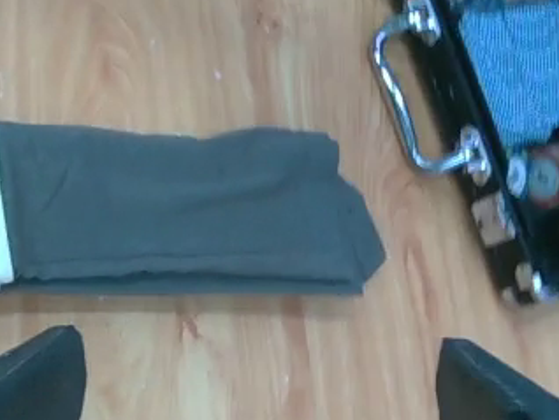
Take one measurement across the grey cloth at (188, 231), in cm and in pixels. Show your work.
Physical size ≈ 7.9 cm
Endpoints: (187, 293), (191, 138)
Size in pixels = sqrt((191 - 187)^2 + (293 - 138)^2) = 155 px
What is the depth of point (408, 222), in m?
0.462
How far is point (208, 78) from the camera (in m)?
0.413
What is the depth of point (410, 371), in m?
0.435
